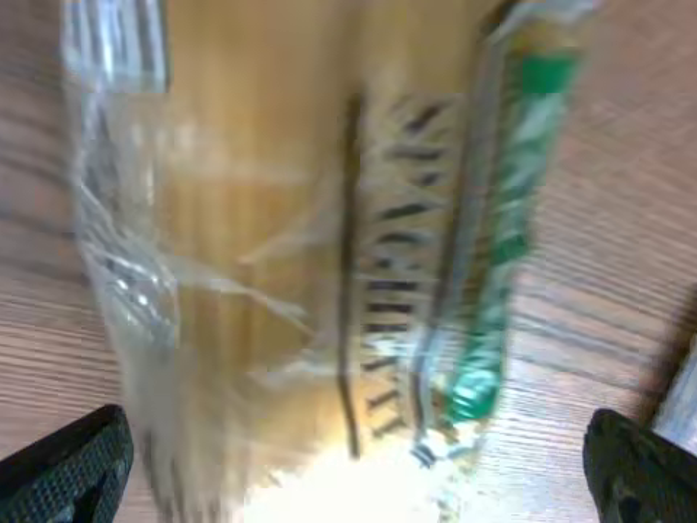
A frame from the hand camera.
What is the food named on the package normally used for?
It is boiled and eaten as a meal, often with a sauce.
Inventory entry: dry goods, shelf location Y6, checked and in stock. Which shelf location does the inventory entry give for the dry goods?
The entry gives the shelf location as Y6.
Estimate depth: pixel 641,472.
7.6 centimetres
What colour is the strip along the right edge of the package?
Green
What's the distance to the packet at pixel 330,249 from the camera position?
11.0 centimetres
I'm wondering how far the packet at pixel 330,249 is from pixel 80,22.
6.5 centimetres
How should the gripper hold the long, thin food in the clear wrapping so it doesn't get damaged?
Gently, without bending or squeezing hard
